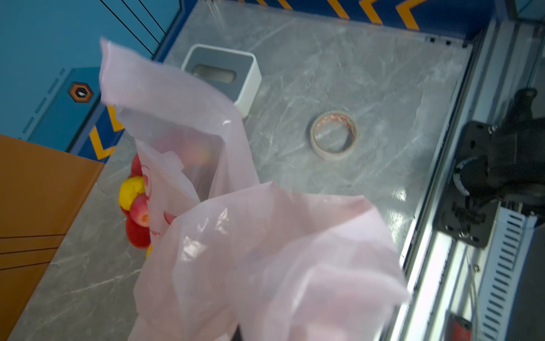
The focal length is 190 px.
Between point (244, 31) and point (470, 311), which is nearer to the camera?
point (470, 311)

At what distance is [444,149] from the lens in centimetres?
35.5

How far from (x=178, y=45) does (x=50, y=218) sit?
54.6 cm

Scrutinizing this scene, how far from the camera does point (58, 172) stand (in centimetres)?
46.1

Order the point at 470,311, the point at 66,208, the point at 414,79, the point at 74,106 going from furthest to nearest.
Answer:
the point at 66,208
the point at 74,106
the point at 414,79
the point at 470,311

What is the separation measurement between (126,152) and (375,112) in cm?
61.9

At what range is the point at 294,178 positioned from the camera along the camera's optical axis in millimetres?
400

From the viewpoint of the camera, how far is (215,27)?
0.55m

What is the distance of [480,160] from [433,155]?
80 millimetres

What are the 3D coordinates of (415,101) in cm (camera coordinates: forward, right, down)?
(38.3, 30.0, -12.5)

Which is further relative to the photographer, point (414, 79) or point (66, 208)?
point (66, 208)

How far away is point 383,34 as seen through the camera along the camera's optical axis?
432 mm

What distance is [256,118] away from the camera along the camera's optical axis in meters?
0.45

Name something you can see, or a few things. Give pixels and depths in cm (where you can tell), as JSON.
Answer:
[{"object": "yellow lemon", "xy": [131, 189], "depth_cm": 38.1}, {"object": "red-pink apple", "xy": [140, 209], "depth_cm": 34.3}, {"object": "plastic bag", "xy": [265, 251]}]

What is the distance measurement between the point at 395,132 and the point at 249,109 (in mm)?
314

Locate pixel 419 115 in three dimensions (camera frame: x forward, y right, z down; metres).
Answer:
(0.376, 0.303, -0.096)

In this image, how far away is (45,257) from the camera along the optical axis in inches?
19.69

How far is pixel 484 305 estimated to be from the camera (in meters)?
0.29
